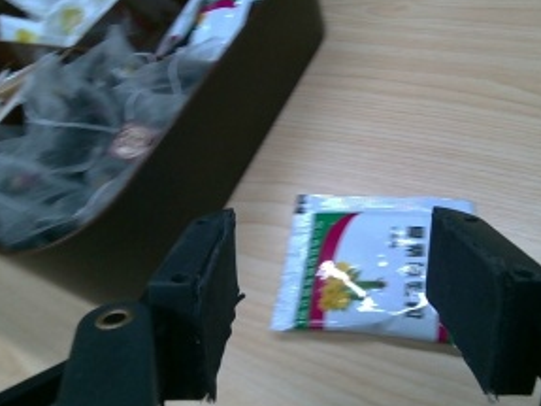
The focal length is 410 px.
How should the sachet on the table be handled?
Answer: Grip it gently by its edges to avoid tearing it.
What depth does the camera see the point at (x=23, y=91) at?
Answer: 9.7 inches.
Need depth of the point at (x=91, y=46) from the camera.
Answer: 10.8 inches.
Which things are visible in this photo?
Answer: A printed sachet, a dark box holding pouches and packets, a light wooden surface and black gripper jaws are visible.
How far away from the viewer does the flat white sachet at (x=372, y=267) sit?
Answer: 6.9 inches.
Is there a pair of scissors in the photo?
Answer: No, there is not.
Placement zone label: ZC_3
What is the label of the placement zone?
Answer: ZC_3
